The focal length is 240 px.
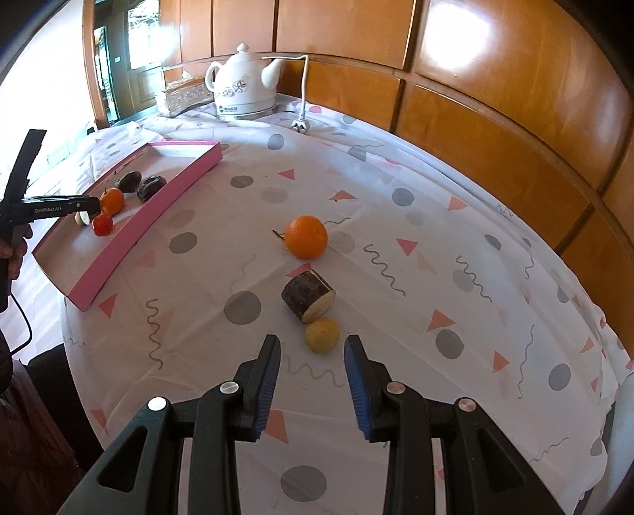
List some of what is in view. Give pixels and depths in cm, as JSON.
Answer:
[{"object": "dark cut cylinder", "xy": [308, 295], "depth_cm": 17.4}, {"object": "patterned tablecloth", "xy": [396, 277], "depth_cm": 23.0}, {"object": "small yellow fruit", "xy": [322, 335], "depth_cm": 16.9}, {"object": "orange", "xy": [306, 237], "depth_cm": 21.1}]

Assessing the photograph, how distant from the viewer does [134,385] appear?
0.459ft

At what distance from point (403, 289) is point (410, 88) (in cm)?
36.7

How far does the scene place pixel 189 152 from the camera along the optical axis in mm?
330

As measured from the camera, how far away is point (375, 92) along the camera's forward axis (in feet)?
1.174

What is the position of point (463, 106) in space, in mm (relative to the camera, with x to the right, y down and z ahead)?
(245, -276, 264)

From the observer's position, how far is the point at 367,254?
0.245 meters

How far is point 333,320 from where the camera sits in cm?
19.8

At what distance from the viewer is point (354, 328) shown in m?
0.195

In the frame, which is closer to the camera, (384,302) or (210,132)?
(384,302)

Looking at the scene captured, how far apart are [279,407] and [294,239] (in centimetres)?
13.8

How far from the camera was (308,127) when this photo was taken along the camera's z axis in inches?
15.57

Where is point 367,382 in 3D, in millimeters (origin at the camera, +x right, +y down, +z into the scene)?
(20, 38, 80)

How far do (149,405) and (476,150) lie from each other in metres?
0.477

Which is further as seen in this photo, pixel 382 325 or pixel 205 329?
pixel 382 325

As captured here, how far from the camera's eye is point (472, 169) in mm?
320

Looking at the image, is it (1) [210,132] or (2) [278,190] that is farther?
(1) [210,132]

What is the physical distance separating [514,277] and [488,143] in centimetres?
22.3
